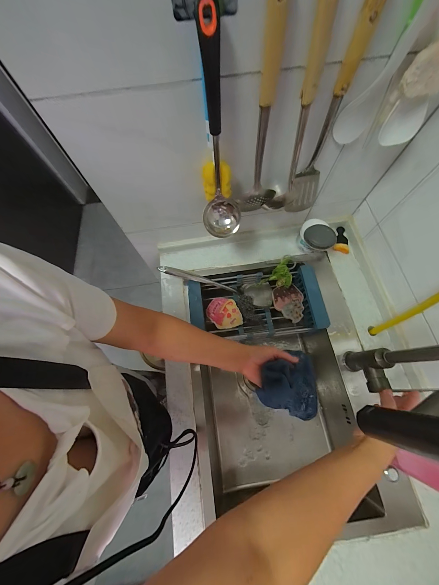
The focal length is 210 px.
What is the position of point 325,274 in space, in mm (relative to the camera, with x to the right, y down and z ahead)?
(313, -54, 635)

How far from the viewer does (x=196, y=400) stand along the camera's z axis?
74.6 centimetres

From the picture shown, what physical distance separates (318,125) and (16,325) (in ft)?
1.692

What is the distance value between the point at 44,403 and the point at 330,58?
539 mm

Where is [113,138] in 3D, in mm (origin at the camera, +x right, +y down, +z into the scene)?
(-178, -258, 359)

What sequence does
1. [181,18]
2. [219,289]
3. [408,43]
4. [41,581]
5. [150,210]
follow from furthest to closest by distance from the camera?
[219,289], [150,210], [408,43], [181,18], [41,581]

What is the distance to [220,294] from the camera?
0.710 m

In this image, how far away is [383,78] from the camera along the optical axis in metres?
0.326

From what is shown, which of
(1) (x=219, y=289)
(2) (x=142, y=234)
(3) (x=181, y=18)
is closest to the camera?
(3) (x=181, y=18)

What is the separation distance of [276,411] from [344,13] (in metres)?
0.835

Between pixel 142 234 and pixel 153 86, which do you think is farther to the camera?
pixel 142 234

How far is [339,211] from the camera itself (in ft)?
2.089

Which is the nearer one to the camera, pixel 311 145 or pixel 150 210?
pixel 311 145

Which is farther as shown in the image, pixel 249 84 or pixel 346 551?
pixel 346 551

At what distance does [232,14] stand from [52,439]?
50.3 centimetres

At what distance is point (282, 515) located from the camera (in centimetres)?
24.6

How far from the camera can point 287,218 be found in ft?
2.084

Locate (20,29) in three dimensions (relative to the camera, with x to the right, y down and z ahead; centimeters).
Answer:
(-29.4, -39.0, 31.8)

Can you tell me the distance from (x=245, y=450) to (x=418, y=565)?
39.0 centimetres

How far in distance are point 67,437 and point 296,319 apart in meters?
0.588

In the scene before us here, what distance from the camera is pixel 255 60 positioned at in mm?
290

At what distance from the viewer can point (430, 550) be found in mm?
421

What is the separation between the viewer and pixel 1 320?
0.180 meters
